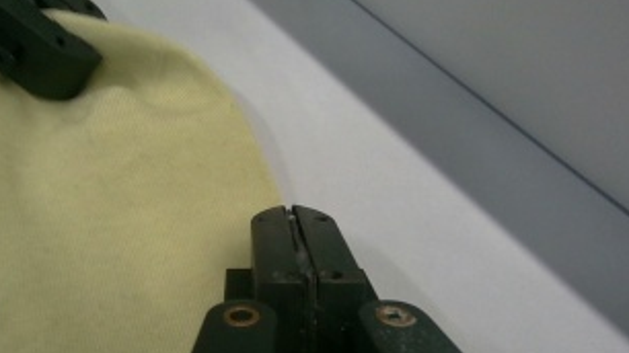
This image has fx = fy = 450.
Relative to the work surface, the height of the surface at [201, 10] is 0.0 cm.
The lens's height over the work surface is 11.3 cm.
